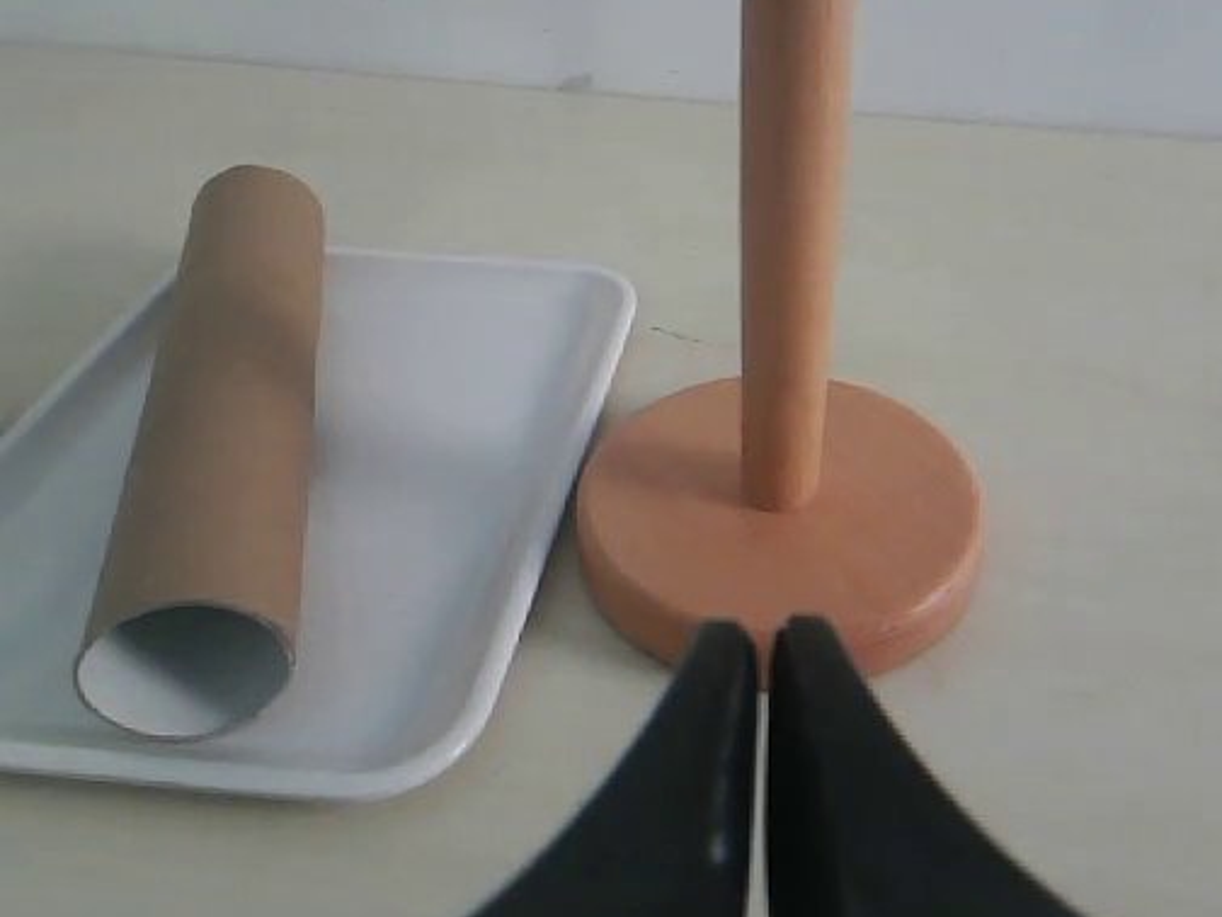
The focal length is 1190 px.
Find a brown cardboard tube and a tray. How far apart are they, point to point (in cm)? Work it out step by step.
Brown cardboard tube: pixel (185, 656), depth ≈ 33.3 cm
Tray: pixel (466, 369), depth ≈ 46.6 cm
Offset in the image plane ≈ 9.2 cm
Depth offset = 46.6 - 33.3 = 13.3 cm
Total distance = √(offset in the image plane² + depth offset²) = √(9.2² + 13.3²) = 16.2 cm
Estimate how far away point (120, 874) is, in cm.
28.9
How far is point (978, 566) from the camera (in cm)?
36.2
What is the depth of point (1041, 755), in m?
0.318
